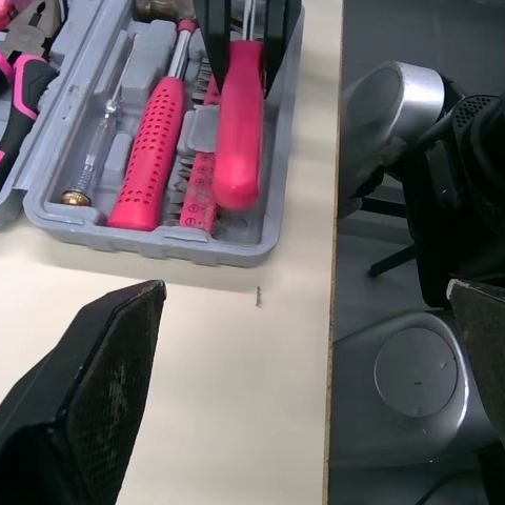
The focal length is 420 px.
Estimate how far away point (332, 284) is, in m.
0.22
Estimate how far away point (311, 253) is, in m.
0.22
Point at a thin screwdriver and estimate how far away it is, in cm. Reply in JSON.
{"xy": [137, 209], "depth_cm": 19.8}
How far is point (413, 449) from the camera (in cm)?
25.5
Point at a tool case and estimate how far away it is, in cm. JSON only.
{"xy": [95, 41], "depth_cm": 24.7}
